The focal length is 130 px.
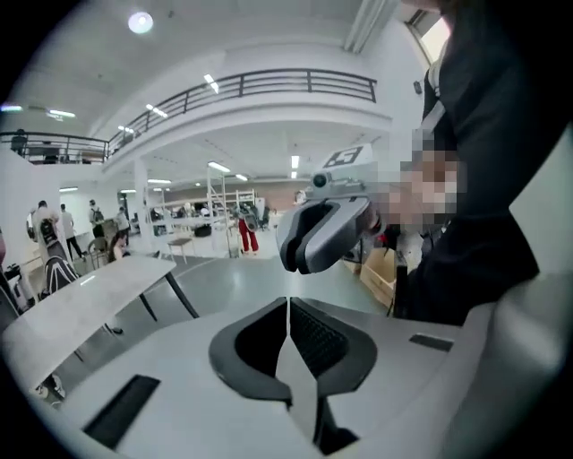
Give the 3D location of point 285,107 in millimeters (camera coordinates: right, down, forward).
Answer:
(-27, -2010, 1755)

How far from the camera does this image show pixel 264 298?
151.6 cm

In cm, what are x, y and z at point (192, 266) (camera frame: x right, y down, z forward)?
(-175.9, 67.1, 217.8)

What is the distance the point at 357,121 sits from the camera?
1.758m

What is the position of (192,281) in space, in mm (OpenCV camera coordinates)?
(-1418, 769, 1719)

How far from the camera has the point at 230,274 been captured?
6.593ft

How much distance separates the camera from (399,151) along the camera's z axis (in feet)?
5.430

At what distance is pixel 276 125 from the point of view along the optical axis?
6.490ft

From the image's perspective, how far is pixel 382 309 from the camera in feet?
3.819

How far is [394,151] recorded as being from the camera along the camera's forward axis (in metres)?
1.788

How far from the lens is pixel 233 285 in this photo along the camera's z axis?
173.7 cm

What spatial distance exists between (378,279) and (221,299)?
6.086ft

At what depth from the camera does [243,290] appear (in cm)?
164.3
